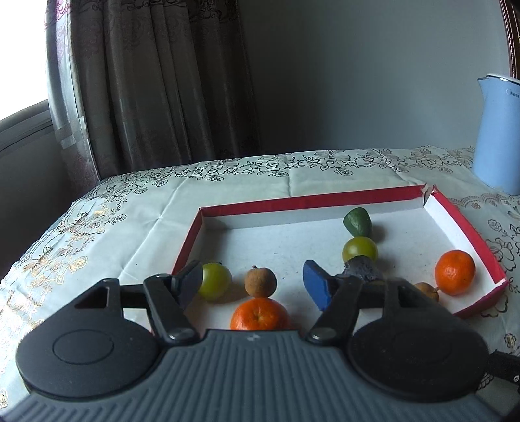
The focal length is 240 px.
direction to move the small brown fruit at [260, 280] to reach the tray at [418, 224], left or right: right
the depth move for the tray at [418, 224] to reach the small brown fruit at [260, 280], relative to the camera, is closer
To place the small brown fruit at [260, 280] at the green fruit at [360, 245], the robot would have to move it horizontally to the right in the image.
